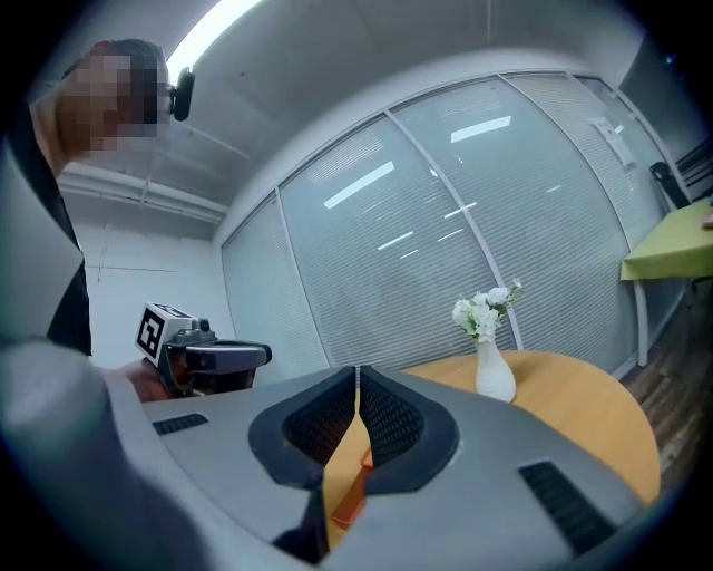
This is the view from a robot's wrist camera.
### What's the distance to pixel (x=477, y=212) from the camera position (cm)?
About 72.7 centimeters.

### Need depth of pixel (x=274, y=152) from the camera. Give it in cm.
About 135.5 centimeters.

### Range to pixel (x=306, y=284) (cm)?
About 115.1 centimeters.

### Which is the closer of the two, pixel (x=440, y=331) or pixel (x=275, y=161)?
Pixel (x=440, y=331).

### Report the depth value at pixel (x=280, y=303). Give it in cm.
About 124.9 centimeters.

### Distance of pixel (x=386, y=241) from the lens (cm)?
About 93.4 centimeters.

